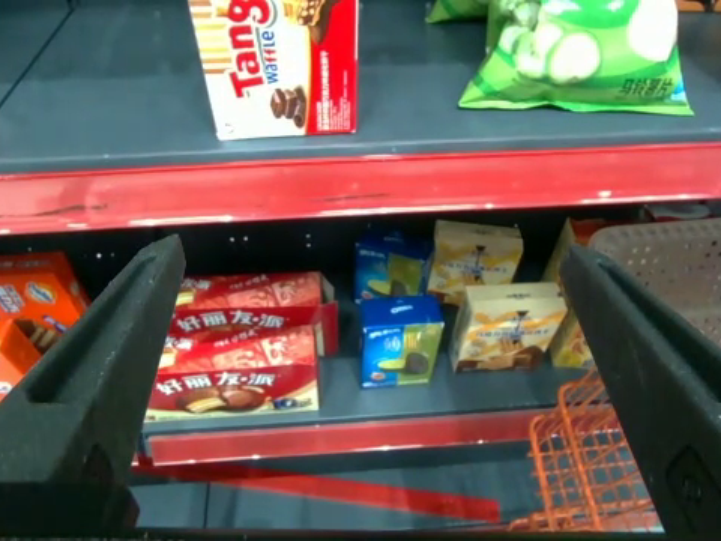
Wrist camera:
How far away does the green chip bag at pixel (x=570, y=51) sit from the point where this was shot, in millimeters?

Roughly 322 mm.

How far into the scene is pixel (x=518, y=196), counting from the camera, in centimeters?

I'd say 32.7 cm.

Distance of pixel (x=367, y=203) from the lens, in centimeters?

Depth: 31.5 cm.

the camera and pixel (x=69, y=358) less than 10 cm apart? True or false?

True

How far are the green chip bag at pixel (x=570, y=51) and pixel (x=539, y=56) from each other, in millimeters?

Approximately 19 mm.

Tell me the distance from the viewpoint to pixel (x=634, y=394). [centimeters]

About 9.6 cm from the camera.

